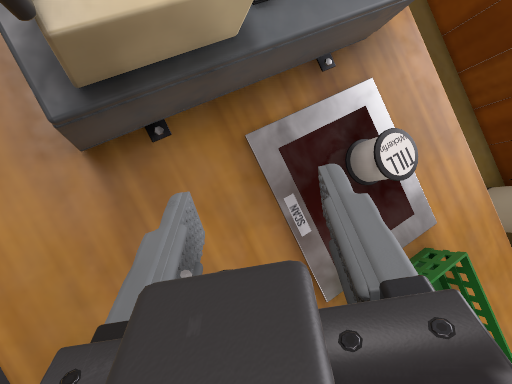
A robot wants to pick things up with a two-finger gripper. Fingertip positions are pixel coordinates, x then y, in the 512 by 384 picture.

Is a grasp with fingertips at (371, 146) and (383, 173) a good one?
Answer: No

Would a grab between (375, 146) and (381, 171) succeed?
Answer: No

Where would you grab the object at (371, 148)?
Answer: [[370, 126], [386, 191]]

